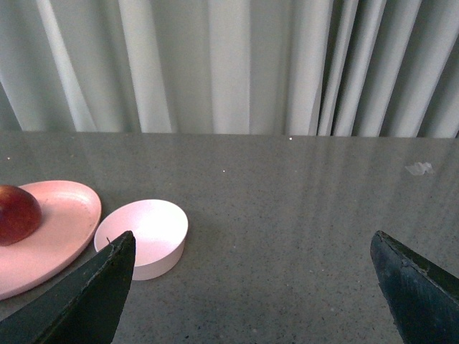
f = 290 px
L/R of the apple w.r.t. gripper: Left.
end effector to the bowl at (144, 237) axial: 24 cm.
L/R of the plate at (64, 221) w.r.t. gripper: Left.
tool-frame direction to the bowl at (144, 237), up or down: Down.
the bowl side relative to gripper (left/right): Left.
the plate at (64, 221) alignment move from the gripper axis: Left: 27 cm / down: 22 cm.
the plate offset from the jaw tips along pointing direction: 28 cm.
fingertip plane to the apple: 24 cm.
